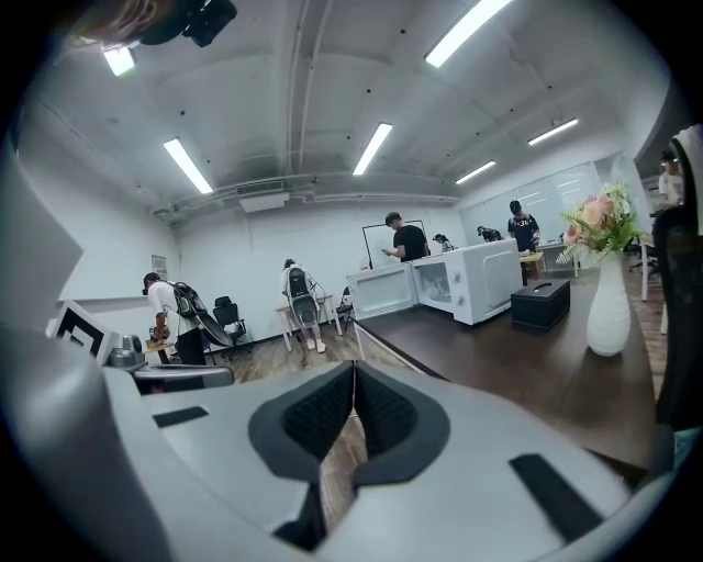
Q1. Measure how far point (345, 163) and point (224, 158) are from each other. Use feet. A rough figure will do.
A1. Roughly 9 ft.

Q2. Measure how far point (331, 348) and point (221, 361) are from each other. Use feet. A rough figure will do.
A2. Roughly 7 ft.

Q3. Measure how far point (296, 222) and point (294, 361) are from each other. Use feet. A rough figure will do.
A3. Roughly 10 ft.

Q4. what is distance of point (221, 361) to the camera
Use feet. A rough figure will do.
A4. Roughly 8 ft.

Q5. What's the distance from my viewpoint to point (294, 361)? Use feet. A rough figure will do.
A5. Roughly 7 ft.

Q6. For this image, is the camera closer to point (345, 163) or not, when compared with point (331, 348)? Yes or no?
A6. No.

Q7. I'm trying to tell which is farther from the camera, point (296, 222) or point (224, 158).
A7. Point (296, 222).

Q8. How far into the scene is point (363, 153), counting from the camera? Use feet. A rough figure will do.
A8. Roughly 8 ft.

